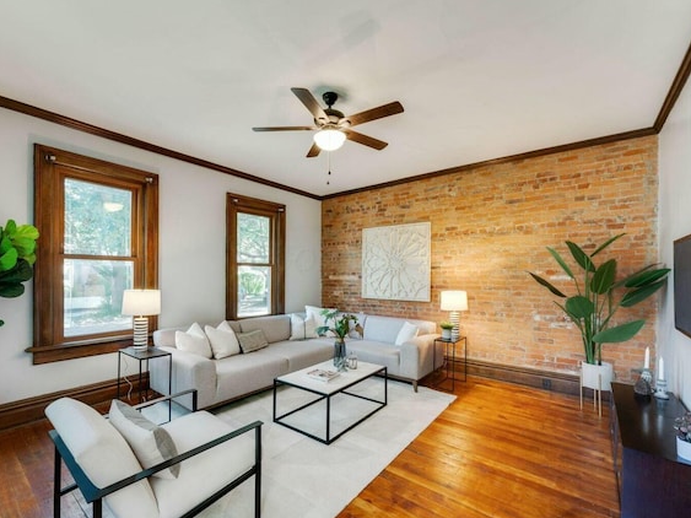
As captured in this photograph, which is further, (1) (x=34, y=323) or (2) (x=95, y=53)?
(1) (x=34, y=323)

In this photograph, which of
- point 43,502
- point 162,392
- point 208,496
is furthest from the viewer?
point 162,392

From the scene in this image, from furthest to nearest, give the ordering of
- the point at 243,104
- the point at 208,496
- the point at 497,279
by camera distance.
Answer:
the point at 497,279 → the point at 243,104 → the point at 208,496

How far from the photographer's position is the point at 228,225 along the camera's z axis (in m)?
4.77

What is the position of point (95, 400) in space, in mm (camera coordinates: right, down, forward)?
(-2544, 1438, 3374)

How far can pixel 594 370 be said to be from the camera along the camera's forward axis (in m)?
3.51

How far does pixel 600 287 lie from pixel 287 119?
339 centimetres

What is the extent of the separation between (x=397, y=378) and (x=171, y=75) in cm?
390

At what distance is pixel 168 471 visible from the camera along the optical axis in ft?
5.22

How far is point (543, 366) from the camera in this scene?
4.21 m

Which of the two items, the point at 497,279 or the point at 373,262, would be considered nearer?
the point at 497,279

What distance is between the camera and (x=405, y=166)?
4756 mm

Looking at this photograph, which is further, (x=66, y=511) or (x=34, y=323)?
(x=34, y=323)

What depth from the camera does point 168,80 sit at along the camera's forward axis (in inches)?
102

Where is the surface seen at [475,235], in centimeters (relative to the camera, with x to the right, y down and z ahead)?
(173, -32, 472)

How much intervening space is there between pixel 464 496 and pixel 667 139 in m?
3.56

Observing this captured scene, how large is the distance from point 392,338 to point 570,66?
3522mm

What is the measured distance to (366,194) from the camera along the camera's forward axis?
19.1 feet

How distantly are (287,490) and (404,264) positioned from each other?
3.66 m

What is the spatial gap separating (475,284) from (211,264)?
353 centimetres

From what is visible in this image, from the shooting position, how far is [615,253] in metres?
3.85

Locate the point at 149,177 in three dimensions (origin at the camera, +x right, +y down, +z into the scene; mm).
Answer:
(-2266, -939, 3864)

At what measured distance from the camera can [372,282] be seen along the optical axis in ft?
18.5
